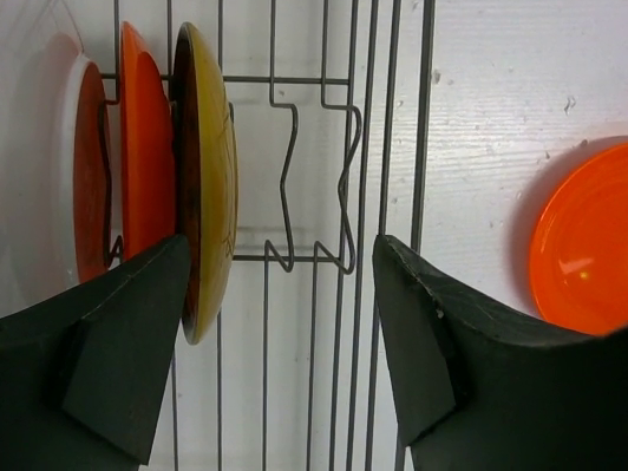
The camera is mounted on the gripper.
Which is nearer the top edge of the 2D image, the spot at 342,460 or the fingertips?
The fingertips.
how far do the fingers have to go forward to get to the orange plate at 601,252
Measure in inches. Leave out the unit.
3.0
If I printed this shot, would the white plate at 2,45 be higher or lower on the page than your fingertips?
Higher.
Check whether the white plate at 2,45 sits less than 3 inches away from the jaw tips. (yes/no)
No.
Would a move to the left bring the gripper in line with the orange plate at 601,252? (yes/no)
No.
